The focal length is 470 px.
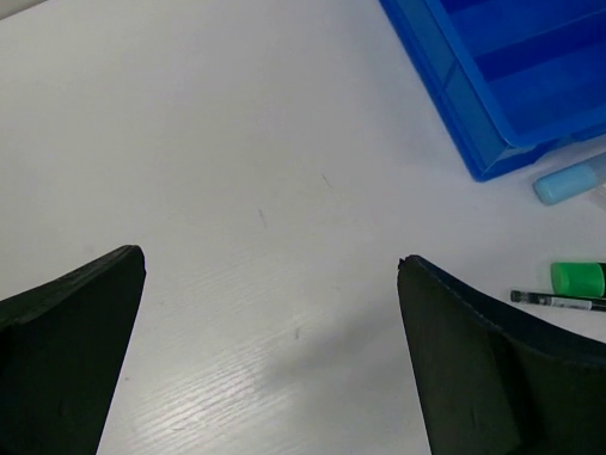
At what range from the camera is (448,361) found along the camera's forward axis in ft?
0.347

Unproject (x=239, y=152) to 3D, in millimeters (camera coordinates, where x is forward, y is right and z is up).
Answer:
(424, -58, 69)

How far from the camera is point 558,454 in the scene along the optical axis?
0.067 metres

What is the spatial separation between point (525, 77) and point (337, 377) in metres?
0.316

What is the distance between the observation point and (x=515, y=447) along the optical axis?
0.076 metres

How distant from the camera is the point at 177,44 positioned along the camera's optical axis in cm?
45.7

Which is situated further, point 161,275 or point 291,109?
point 291,109

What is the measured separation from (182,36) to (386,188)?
0.255m

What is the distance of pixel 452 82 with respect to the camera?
1.238ft

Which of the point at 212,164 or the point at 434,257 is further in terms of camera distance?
the point at 212,164

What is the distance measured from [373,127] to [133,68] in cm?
24.2

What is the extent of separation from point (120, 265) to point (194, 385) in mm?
270

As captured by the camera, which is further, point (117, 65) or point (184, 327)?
point (117, 65)

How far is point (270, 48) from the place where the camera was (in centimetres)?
45.2

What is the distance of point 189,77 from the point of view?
447 millimetres

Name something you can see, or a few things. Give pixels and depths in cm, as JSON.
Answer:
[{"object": "dark pen", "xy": [585, 302], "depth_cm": 37.1}]

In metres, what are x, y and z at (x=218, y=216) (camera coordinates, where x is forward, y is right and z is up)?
(0.408, -0.074, 0.010)

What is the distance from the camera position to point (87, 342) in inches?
4.34
